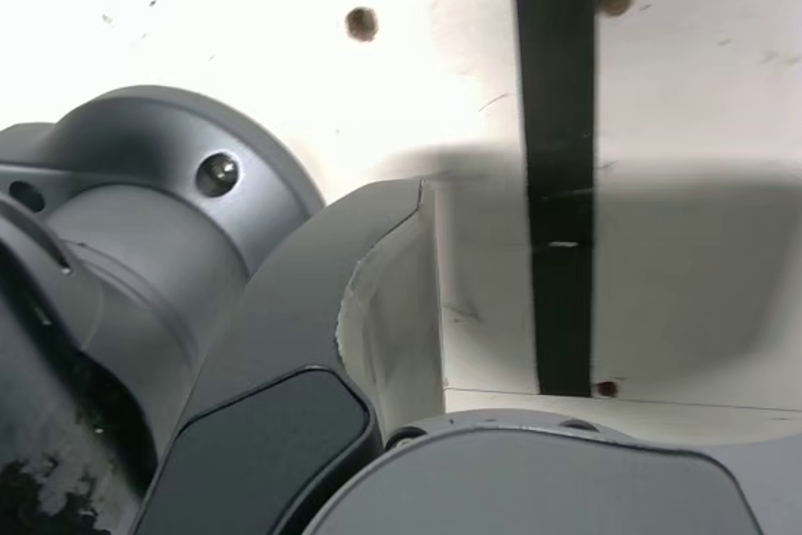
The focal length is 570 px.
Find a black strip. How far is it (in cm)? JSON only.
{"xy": [559, 166], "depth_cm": 16.2}
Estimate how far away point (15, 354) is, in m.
0.11
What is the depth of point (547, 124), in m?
0.16
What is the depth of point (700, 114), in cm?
14.7
